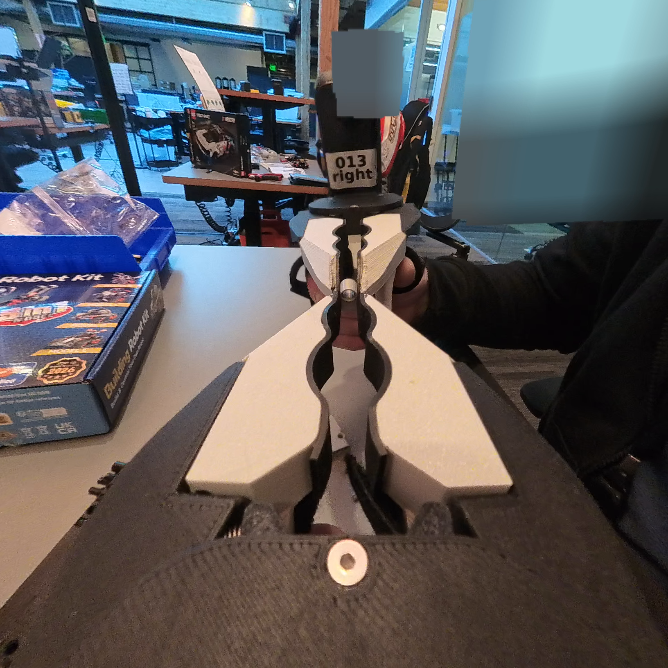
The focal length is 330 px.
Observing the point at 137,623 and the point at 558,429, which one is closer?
the point at 137,623

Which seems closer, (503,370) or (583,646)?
(583,646)

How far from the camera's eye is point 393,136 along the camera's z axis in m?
1.801

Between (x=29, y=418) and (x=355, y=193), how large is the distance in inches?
12.45

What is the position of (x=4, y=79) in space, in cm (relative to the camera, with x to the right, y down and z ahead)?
(-215.2, -167.9, 228.6)

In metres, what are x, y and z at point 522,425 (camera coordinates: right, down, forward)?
(0.044, 0.021, 0.073)

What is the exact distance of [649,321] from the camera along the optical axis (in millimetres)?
237

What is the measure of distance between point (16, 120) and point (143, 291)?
9.252 feet

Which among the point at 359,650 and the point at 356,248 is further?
the point at 356,248

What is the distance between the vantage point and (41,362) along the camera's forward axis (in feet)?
0.928

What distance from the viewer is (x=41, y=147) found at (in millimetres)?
2450

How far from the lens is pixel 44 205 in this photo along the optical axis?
516 mm

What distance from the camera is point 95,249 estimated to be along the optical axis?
1.393 feet

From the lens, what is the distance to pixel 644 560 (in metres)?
0.223

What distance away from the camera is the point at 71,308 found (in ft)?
1.157

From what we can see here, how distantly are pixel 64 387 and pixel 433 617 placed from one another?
314mm

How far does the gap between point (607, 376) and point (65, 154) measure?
4.973 m

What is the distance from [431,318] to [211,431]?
311mm

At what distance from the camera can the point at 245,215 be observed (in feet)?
5.548

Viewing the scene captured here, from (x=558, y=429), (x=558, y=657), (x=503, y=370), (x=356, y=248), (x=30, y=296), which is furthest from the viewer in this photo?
(x=503, y=370)

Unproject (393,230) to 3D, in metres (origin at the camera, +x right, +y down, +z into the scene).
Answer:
(0.036, -0.061, 0.192)

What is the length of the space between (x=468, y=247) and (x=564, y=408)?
0.615 metres

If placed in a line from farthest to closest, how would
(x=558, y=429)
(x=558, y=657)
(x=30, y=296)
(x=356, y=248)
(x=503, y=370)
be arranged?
(x=503, y=370) > (x=30, y=296) > (x=558, y=429) > (x=356, y=248) > (x=558, y=657)
